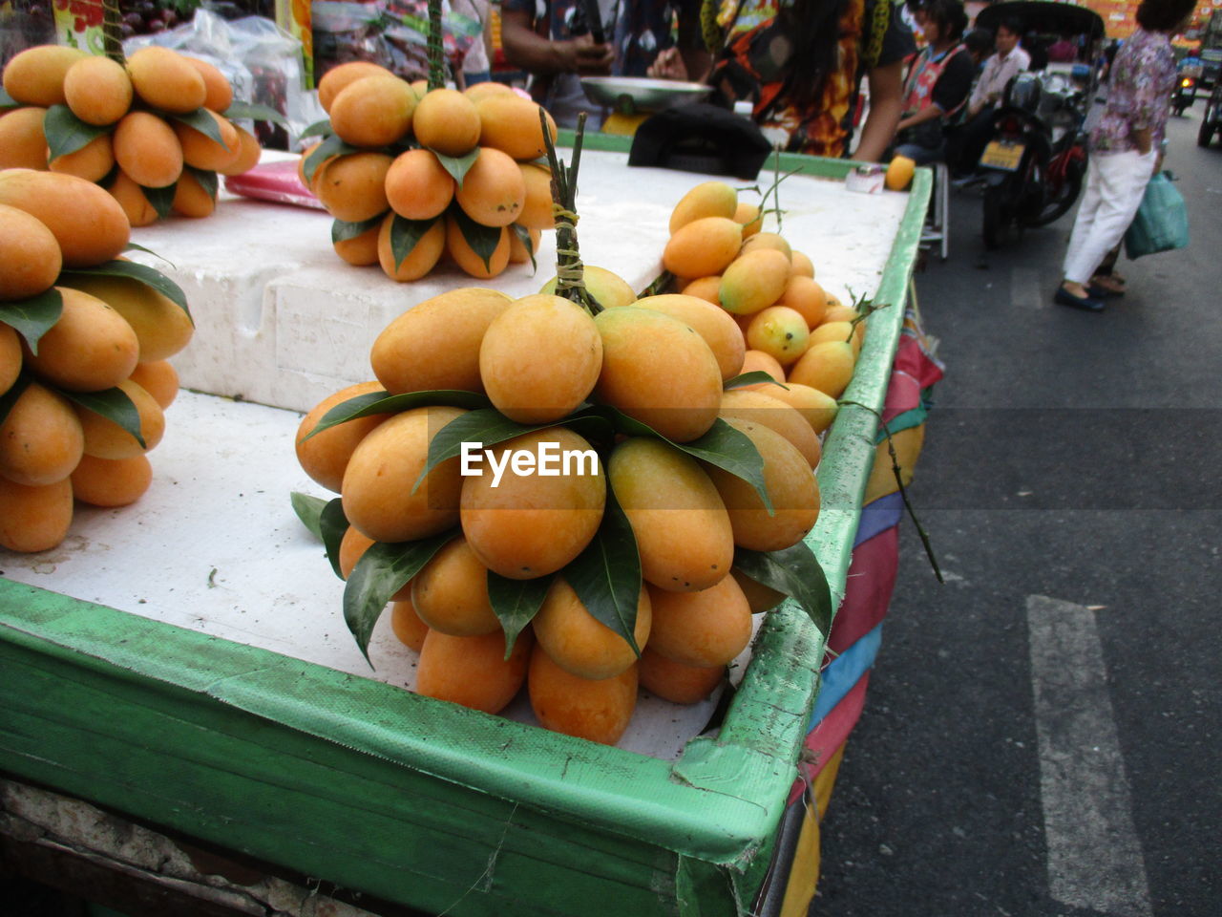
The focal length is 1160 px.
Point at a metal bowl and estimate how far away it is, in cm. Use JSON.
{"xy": [642, 93], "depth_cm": 212.5}
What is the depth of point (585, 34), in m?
2.431
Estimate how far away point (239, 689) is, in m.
0.768
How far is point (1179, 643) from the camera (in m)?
1.649
